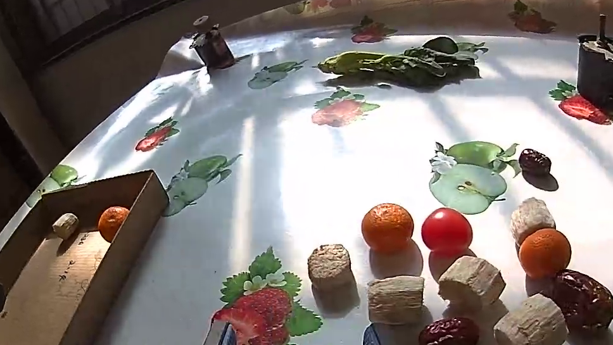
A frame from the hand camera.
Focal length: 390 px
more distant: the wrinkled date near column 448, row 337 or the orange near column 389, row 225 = The orange.
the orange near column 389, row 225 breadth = 3.3 centimeters.
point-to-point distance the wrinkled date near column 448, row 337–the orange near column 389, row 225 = 8.2 centimeters.
